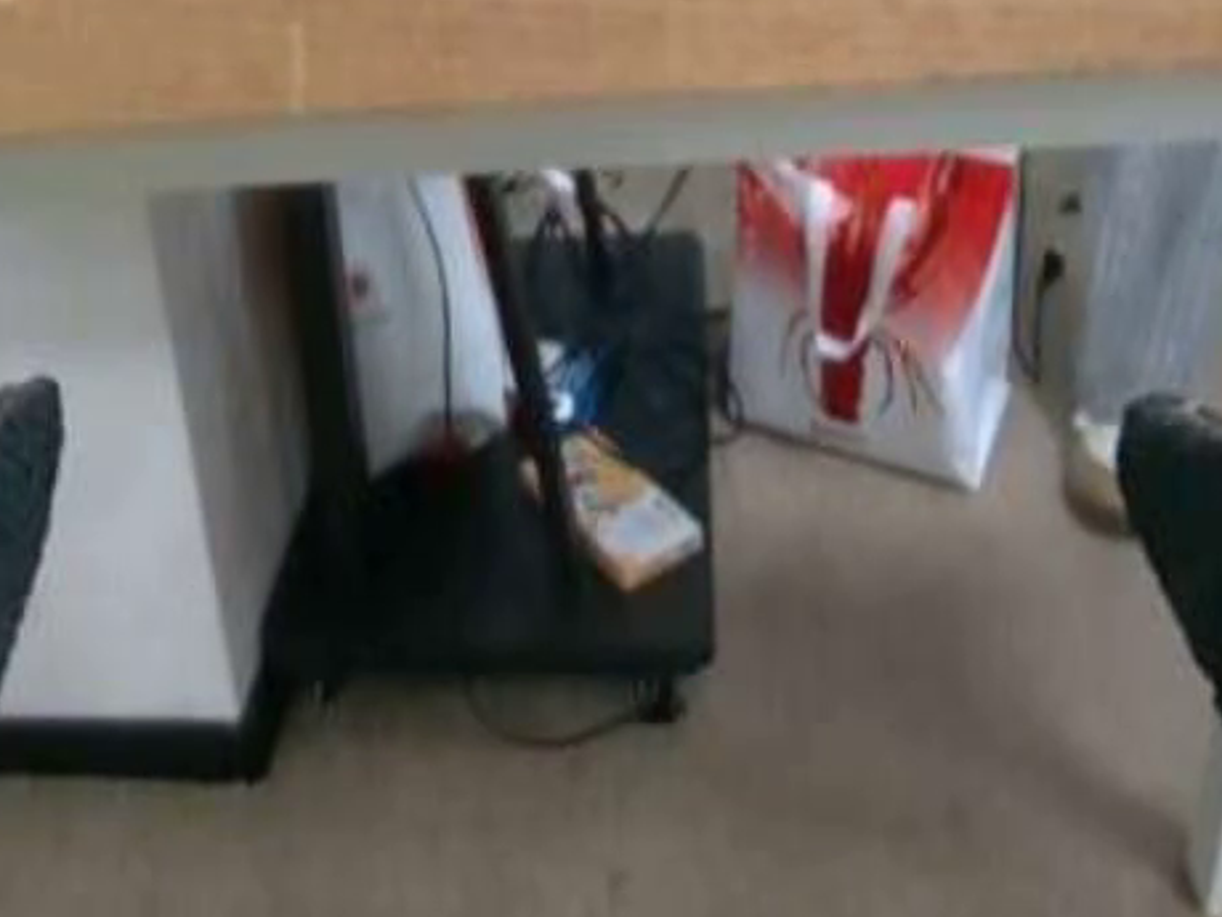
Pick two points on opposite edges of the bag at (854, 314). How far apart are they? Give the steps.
Actual size ≈ 28.0 cm
Endpoints: (735, 309), (1009, 321)
Apparent size = √((1009 - 735)² + (321 - 309)²) = 274 px
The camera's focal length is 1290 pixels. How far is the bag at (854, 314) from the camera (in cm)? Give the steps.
Depth = focal length × actual size / apparent size = 1290 × 28.0 / 274 = 131.8 cm
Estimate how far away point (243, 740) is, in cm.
113.5
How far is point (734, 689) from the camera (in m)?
1.18
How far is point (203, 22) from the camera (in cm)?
20.5
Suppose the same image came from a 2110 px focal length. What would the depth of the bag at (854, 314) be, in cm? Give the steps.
Depth = focal length × actual size / apparent size = 2110 × 28.0 / 274 = 215.6 cm
